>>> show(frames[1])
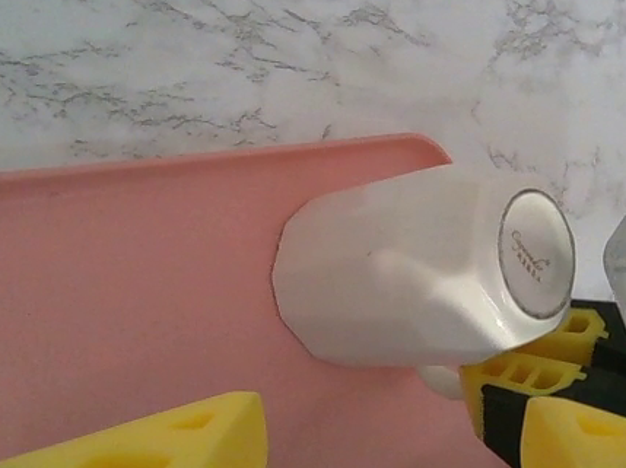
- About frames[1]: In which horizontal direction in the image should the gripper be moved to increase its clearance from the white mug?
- Left.
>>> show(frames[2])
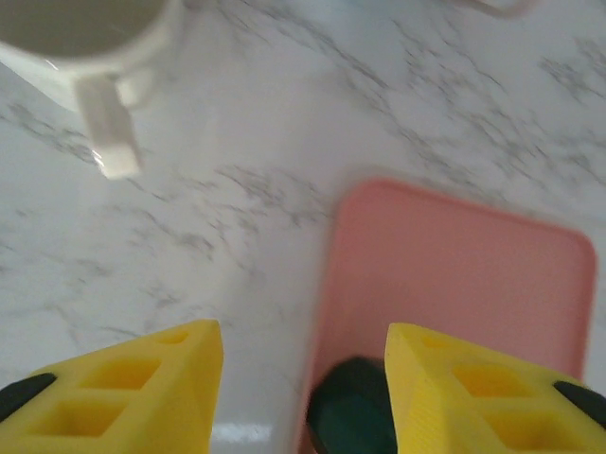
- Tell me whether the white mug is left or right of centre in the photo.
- Left.
